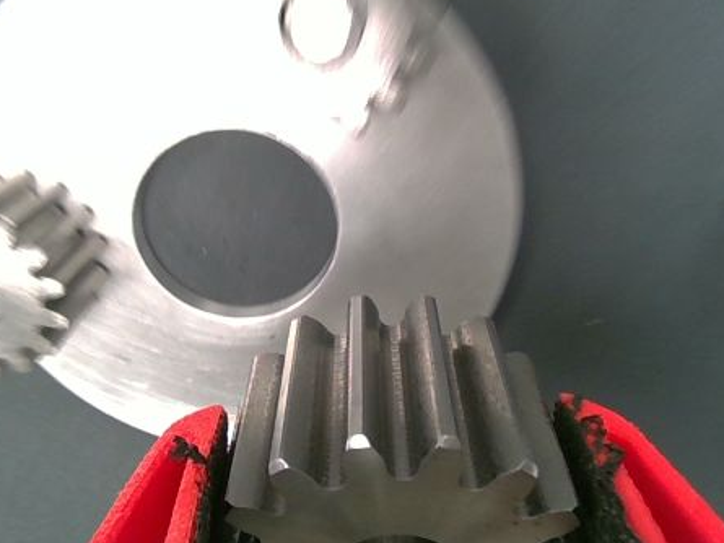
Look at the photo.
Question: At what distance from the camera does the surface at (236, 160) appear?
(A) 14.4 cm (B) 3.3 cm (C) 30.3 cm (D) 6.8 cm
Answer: A

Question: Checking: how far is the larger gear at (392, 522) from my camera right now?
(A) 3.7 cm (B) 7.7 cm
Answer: B

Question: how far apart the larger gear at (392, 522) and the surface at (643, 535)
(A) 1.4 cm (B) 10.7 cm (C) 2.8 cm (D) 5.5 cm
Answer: C

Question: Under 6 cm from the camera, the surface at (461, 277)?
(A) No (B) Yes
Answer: A

